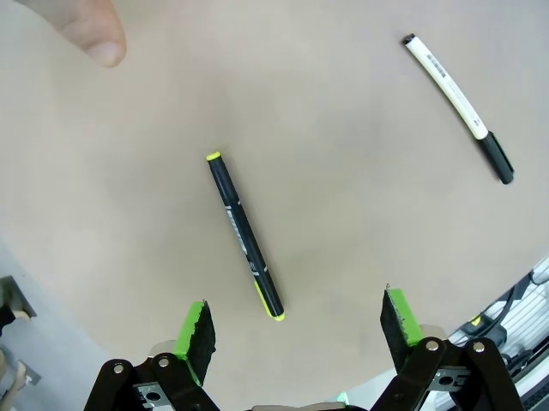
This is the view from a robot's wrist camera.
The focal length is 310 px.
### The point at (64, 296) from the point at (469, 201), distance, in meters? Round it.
approx. 0.35 meters

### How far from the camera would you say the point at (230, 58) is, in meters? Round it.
approx. 0.17 meters

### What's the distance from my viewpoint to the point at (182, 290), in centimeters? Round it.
approx. 23 centimeters

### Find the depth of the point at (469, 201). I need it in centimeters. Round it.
approx. 21 centimeters

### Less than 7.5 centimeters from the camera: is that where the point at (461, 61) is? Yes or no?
no

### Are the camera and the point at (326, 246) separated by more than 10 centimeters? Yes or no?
yes

